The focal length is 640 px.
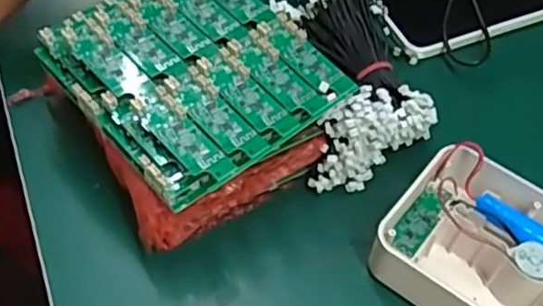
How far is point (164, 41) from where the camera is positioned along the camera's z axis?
400 millimetres

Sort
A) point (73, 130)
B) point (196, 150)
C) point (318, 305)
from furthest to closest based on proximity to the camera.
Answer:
1. point (73, 130)
2. point (318, 305)
3. point (196, 150)

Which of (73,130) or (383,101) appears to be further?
(73,130)

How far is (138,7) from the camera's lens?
0.41 m

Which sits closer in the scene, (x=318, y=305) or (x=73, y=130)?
(x=318, y=305)

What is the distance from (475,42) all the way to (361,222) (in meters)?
0.20

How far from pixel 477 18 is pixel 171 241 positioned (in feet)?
1.01

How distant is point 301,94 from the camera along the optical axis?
1.272ft

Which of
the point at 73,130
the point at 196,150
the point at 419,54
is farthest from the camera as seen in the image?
the point at 419,54

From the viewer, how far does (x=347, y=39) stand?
48.1cm

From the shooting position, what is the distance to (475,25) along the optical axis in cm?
52.6

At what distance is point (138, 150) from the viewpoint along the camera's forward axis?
0.37 metres

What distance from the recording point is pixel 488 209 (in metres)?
0.41

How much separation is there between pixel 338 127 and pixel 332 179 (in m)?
0.04

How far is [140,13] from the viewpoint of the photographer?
0.41 meters

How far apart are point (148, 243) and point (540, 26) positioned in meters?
0.38

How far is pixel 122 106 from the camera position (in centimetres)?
37.3

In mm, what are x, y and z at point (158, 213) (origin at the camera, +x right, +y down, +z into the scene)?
(-66, 35, 368)

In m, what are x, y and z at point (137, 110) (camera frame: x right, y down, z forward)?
(-0.077, -0.024, 0.368)

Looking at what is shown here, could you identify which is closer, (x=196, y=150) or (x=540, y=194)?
(x=196, y=150)

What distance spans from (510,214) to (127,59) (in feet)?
0.84

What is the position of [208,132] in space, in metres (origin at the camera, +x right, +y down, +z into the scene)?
(-0.036, -0.011, 0.366)

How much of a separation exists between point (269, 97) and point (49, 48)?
0.14 metres
